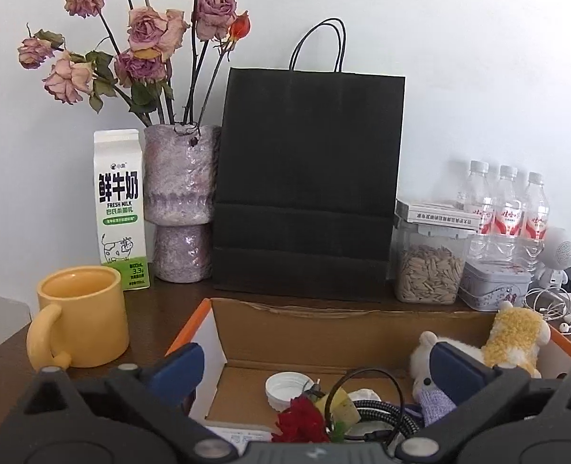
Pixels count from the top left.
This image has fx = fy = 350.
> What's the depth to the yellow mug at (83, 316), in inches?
approx. 11.1 in
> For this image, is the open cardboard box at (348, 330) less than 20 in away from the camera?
yes
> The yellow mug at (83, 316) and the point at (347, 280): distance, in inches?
approx. 13.8 in
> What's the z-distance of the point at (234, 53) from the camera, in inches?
approx. 21.8 in
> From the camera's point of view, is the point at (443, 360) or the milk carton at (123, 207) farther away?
the milk carton at (123, 207)
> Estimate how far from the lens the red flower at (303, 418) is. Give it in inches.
approx. 6.4 in
